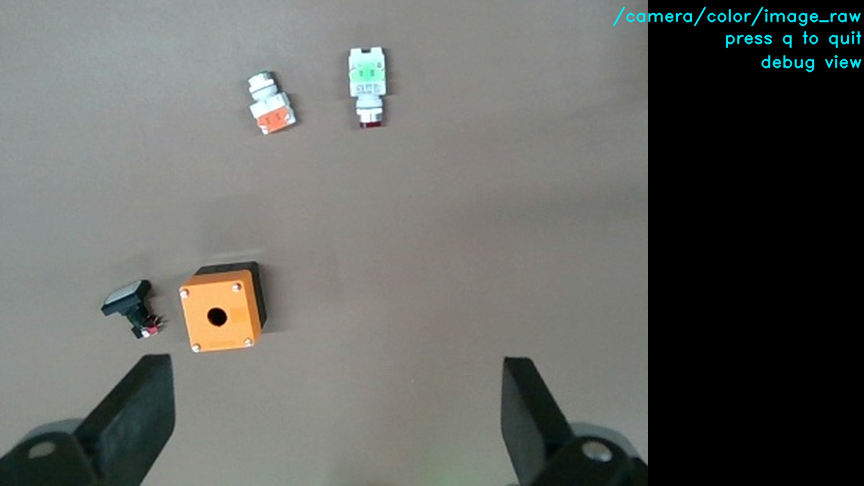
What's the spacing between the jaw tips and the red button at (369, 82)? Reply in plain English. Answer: Distance from the fingertips to the red button at (369, 82): 441 mm.
